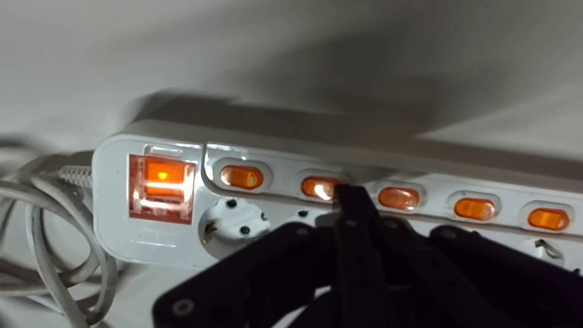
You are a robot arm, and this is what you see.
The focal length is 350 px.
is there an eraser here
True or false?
False.
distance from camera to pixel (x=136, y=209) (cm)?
I'd say 18.3 centimeters.
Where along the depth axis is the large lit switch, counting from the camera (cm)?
Looks like 18.1 centimeters.
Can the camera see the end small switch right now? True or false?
True.
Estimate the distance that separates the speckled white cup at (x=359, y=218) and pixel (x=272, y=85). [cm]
This image doesn't seem to have a speckled white cup in it.
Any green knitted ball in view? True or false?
False.
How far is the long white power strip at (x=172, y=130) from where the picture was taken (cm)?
Roughly 18.8 centimeters.
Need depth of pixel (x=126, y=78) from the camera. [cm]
That's 19.9 centimeters.
